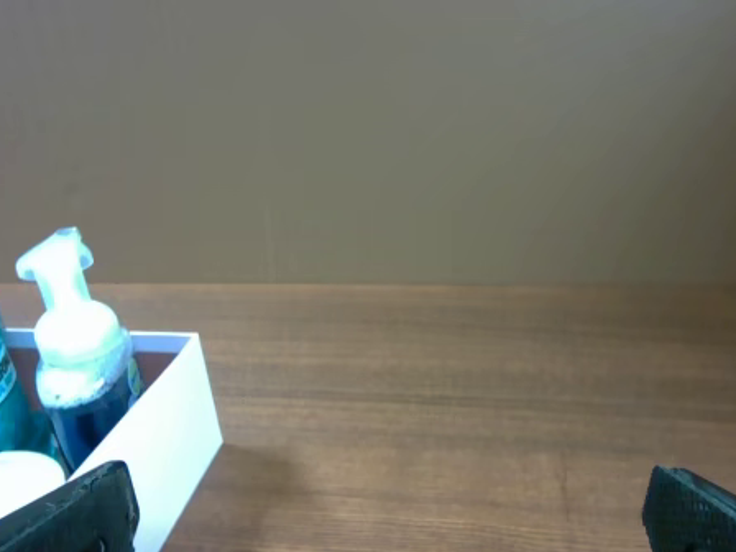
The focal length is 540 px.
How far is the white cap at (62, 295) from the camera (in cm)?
29.4
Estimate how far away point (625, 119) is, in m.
0.542
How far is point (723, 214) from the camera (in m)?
0.578
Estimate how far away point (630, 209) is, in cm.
58.3
